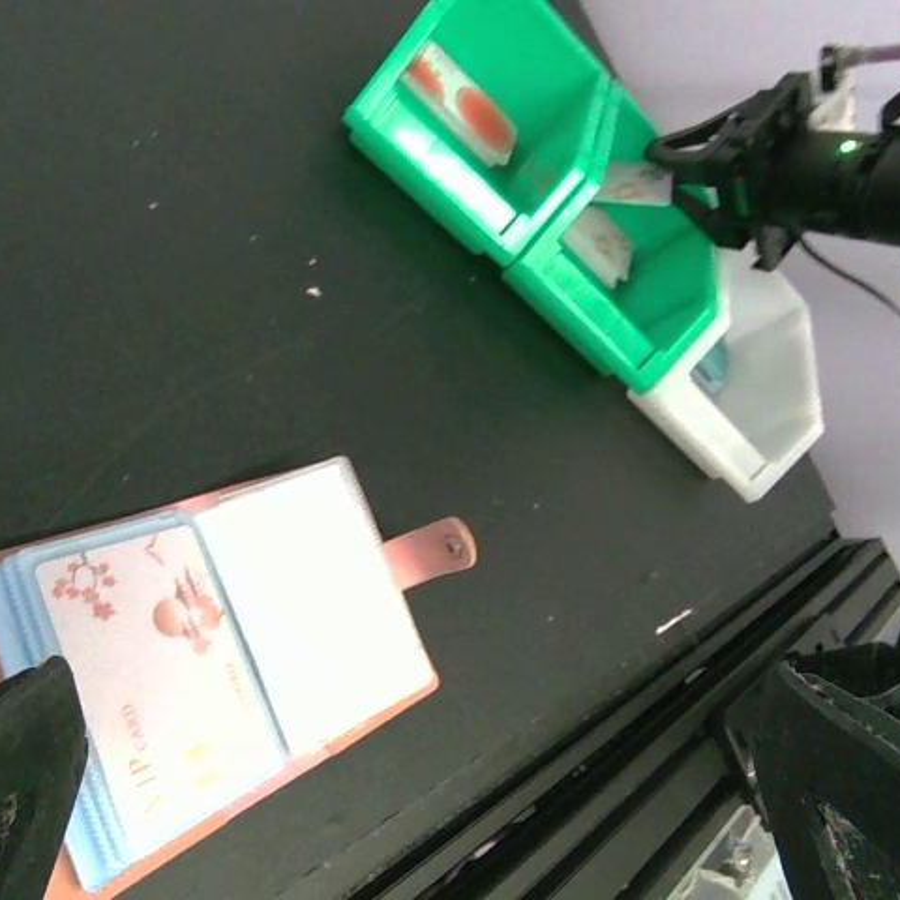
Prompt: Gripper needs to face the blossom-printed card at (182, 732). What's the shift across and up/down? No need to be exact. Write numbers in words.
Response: left by seven centimetres and down by ten centimetres

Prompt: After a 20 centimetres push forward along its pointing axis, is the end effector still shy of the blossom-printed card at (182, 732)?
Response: nope

